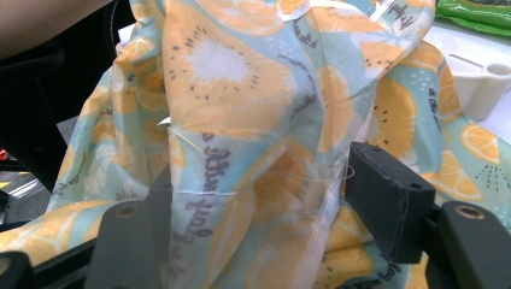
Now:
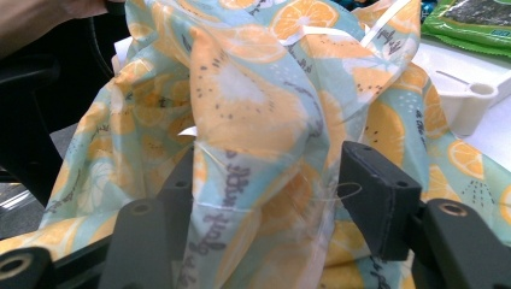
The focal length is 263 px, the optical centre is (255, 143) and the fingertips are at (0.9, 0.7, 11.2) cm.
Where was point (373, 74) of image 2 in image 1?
[382, 48]
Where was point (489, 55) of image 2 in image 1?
[507, 38]
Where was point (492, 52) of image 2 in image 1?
[509, 34]
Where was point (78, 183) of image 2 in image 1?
[84, 166]
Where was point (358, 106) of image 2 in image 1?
[366, 82]
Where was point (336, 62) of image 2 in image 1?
[344, 35]
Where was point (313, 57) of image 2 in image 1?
[320, 31]
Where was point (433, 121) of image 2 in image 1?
[446, 103]
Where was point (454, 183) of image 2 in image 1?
[468, 168]
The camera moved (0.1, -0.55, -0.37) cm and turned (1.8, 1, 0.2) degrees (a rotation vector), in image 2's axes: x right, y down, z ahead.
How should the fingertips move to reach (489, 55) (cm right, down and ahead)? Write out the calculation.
Same point in image 1: (507, 38)
Lens distortion: small
With the camera's turn undone = (507, 38) rotated by (-1.8, -1, -0.2) degrees = (495, 48)
Parallax in y = 48 - 55 = -7 px, too small to triangulate
Depth by eye ≈ 24.4 cm
Right of the camera ≈ 22.0 cm
Down from the camera ≈ -8.3 cm
From the fingertips = (right, down, depth) - fingertips = (22.0, -8.3, 24.4) - (0.9, 0.7, 11.2) = (21.1, -9.0, 13.2) cm
Between the fingers? no
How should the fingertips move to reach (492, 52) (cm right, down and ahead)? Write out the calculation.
Same point in image 1: (509, 34)
Lens distortion: small
With the camera's turn undone = (509, 34) rotated by (-1.8, -1, -0.2) degrees = (497, 44)
Parallax in y = 44 - 52 = -8 px, too small to triangulate
Depth by eye ≈ 23.7 cm
Right of the camera ≈ 21.6 cm
Down from the camera ≈ -8.3 cm
From the fingertips = (right, down, depth) - fingertips = (21.6, -8.3, 23.7) - (0.9, 0.7, 11.2) = (20.7, -9.0, 12.5) cm
Between the fingers? no
